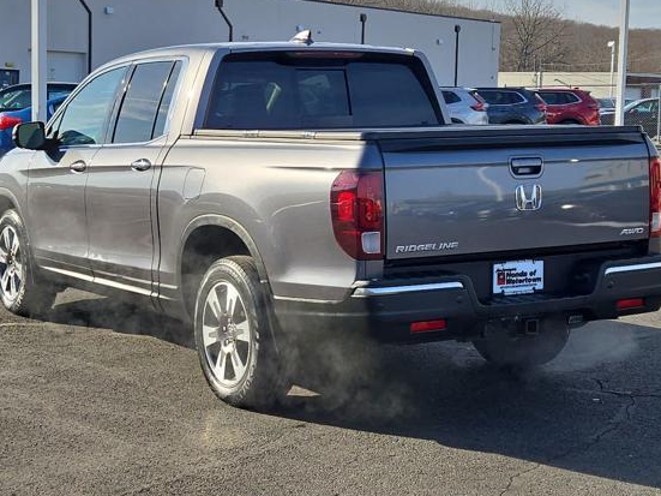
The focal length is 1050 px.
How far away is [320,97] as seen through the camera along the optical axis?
654cm

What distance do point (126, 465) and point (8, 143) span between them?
12926mm

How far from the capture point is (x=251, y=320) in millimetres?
5327

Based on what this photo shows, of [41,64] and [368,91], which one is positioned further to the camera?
[41,64]

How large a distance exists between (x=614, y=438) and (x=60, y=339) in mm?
3839

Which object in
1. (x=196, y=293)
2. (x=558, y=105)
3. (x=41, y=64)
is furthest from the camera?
(x=558, y=105)

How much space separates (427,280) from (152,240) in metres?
1.96

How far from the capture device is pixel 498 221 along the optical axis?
5.13m

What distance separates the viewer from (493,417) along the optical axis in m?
5.58

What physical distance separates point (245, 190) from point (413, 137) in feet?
3.17

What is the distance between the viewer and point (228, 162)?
553cm

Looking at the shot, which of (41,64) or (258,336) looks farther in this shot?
(41,64)

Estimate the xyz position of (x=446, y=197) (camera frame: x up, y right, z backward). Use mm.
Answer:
(239, 552, -4970)

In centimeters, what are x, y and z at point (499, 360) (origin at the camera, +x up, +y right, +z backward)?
(-70, 105, -652)

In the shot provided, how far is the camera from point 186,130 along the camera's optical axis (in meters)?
6.04

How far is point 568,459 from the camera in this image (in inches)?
194

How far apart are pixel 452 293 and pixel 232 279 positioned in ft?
3.95

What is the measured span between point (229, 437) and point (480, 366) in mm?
2079

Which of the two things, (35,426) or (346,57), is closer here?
(35,426)

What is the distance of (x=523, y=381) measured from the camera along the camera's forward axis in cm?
631

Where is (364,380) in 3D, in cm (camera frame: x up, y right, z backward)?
(-77, 20, -616)

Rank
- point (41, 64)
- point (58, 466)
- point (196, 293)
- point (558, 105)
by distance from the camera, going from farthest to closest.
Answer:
point (558, 105), point (41, 64), point (196, 293), point (58, 466)

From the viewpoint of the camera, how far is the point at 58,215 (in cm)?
714
